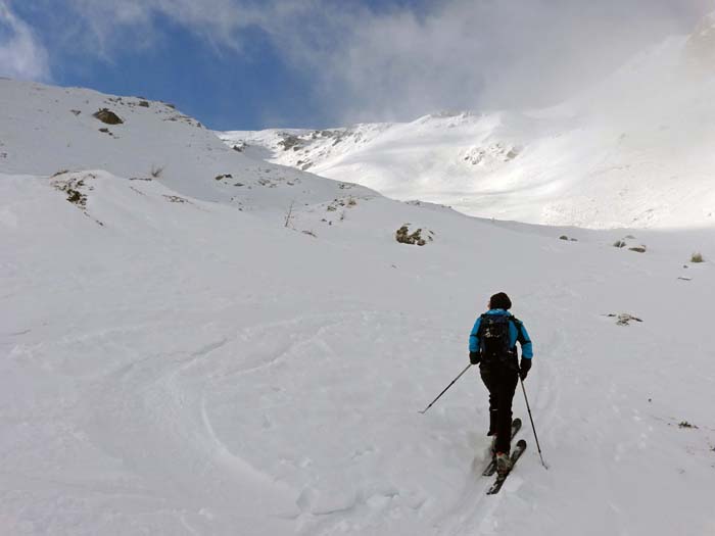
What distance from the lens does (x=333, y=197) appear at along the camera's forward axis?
2580 centimetres

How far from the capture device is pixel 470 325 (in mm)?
10266

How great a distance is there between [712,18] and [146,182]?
3554 inches

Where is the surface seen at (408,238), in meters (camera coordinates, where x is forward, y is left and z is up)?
(18.20, -2.07, 1.21)

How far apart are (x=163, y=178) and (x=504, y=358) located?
23.4 m

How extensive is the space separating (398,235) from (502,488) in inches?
571

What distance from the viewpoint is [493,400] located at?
17.3 feet

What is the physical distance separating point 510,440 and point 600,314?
8.59 metres

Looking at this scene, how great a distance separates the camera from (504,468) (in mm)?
4680

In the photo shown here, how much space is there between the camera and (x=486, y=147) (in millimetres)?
62844

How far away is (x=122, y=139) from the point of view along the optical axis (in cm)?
2739

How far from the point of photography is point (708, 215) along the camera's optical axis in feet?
81.5

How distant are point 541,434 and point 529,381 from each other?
186cm

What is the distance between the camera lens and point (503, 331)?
5.07 meters

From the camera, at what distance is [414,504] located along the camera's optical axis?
4.08 metres

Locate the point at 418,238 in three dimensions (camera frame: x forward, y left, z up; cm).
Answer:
(1816, -248, 121)

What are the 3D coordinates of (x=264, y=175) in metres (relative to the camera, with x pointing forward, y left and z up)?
(28.27, 5.94, 5.91)
